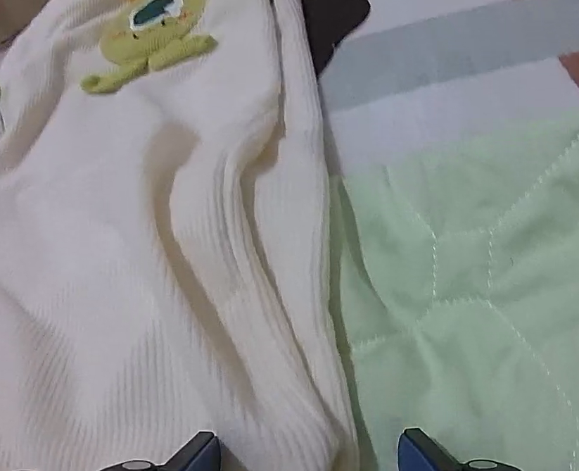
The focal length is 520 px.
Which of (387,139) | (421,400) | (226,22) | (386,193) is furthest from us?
(226,22)

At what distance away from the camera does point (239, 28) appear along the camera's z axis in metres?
0.33

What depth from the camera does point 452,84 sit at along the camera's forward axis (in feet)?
0.83

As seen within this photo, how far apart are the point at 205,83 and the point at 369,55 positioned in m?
0.10

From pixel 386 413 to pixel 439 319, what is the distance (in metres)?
0.04

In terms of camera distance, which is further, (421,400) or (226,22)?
(226,22)

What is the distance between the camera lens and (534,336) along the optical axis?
14.1 cm

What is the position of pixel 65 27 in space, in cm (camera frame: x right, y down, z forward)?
(-19.3, -18.9, 40.7)

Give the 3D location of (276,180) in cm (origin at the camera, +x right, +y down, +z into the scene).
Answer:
(-0.6, -2.4, 22.9)

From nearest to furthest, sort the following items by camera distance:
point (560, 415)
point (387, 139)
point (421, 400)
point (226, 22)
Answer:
1. point (560, 415)
2. point (421, 400)
3. point (387, 139)
4. point (226, 22)

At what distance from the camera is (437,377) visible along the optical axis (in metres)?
0.15

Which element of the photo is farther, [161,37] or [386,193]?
[161,37]

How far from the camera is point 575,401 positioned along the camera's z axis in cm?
12.2

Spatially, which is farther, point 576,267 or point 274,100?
point 274,100

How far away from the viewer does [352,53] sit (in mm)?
298

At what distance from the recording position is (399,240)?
0.630 ft

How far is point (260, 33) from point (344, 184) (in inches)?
5.68

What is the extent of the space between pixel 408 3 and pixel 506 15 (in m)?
0.07

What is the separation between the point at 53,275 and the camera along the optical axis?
0.24 metres

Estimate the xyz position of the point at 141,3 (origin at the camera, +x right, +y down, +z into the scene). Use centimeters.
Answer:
(-12.2, -19.7, 39.7)

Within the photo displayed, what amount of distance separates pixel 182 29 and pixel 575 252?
0.30m

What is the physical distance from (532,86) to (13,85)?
371mm

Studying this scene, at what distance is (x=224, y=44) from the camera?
324mm
